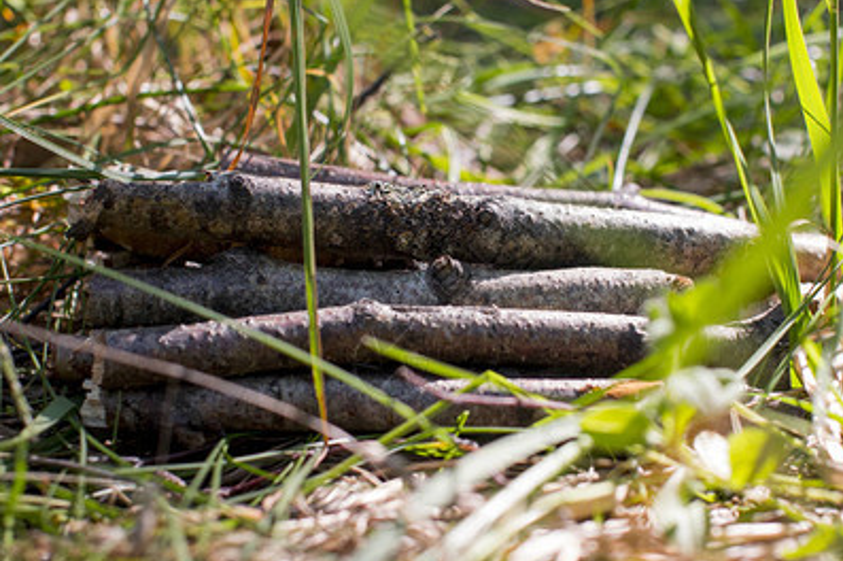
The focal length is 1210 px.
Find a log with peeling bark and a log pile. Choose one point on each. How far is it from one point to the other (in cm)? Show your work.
Log with peeling bark: pixel (415, 226), depth ≈ 48.9 cm
Log pile: pixel (385, 285), depth ≈ 48.7 cm
Offset across the image ≈ 2.7 cm
Depth offset = 48.9 - 48.7 = 0.2 cm
Total distance = √(offset across the image² + depth offset²) = √(2.7² + 0.2²) = 2.7 cm
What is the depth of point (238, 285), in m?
0.475
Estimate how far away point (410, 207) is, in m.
0.487
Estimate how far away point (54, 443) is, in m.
0.458
